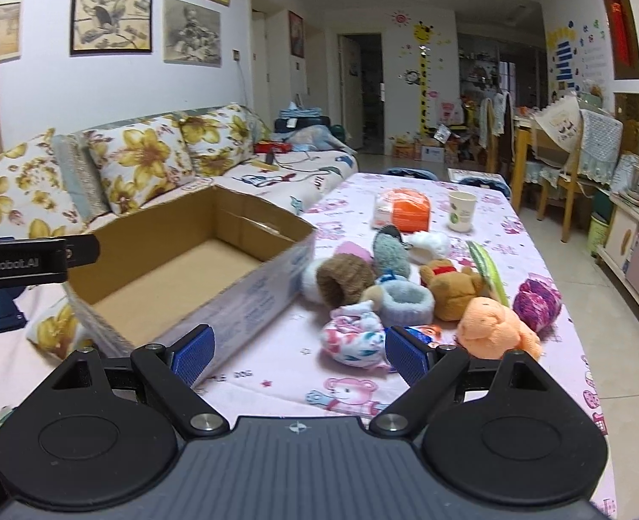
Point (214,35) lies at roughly 62.0 in from the camera.
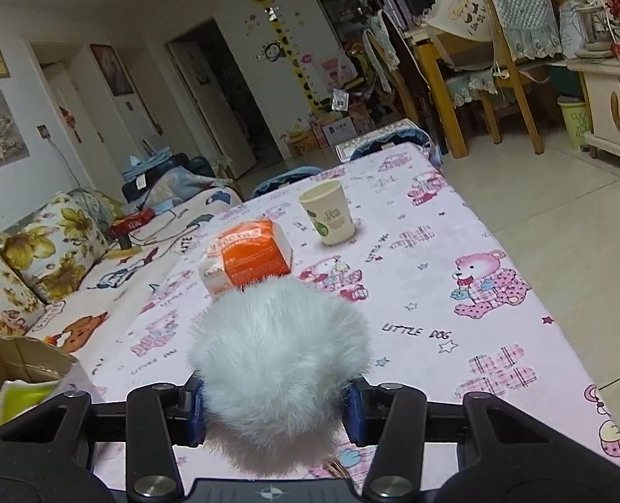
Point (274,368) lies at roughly 4.4 in from the camera.
